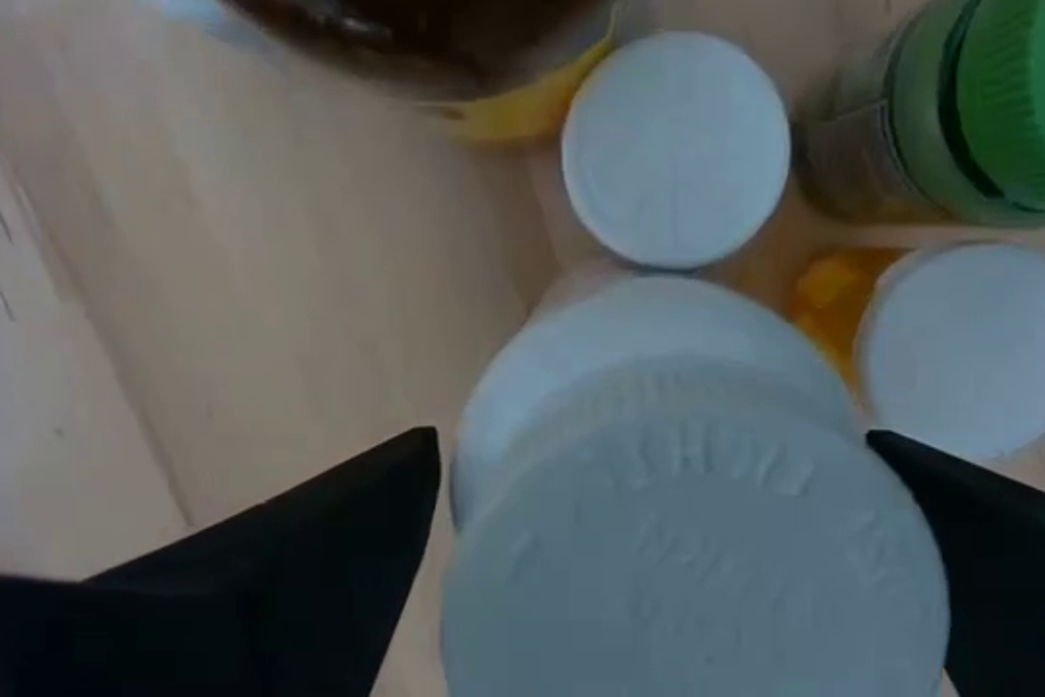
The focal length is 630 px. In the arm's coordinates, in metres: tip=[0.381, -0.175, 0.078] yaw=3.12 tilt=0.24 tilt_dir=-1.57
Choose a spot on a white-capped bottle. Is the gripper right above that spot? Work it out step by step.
White-capped bottle: at (699, 564)
Spot straight below the gripper: (663, 464)
Gap right in the image ≈ 0.000 m
Gap up in the image ≈ 0.005 m, after correcting for the viewing angle (in raw pixels, the point is below the landing spot)
Image right, in the arm's axes = (cos(yaw), sin(yaw)) = (cos(3.12), sin(3.12)) = (-1.000, 0.022)
Image up, in the arm's axes = (-sin(yaw), cos(yaw)) = (-0.022, -1.000)
Move = gap right × image right + gap up × image up = 0.000 × (-1.000, 0.022) + 0.005 × (-0.022, -1.000) = (0.000, -0.005) m
New position = tip + move = (0.381, -0.175) + (0.000, -0.005) = (0.381, -0.180) m
Distance to move = √(0.000² + (-0.005)²) = 0.005 m
Lined up (within 0.02 m)? 0.005 < 0.02, so yes
